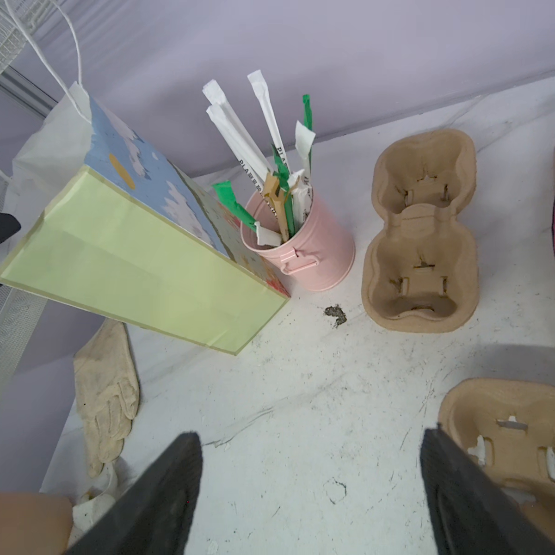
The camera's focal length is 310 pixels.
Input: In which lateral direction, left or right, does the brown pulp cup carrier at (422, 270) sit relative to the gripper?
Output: Right.
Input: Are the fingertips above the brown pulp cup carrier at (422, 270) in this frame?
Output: No.
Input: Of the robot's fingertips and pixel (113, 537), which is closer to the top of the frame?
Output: The robot's fingertips.
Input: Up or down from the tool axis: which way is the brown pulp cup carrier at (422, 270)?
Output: Down.
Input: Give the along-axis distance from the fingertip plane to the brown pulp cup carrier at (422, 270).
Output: About 23.4 centimetres.
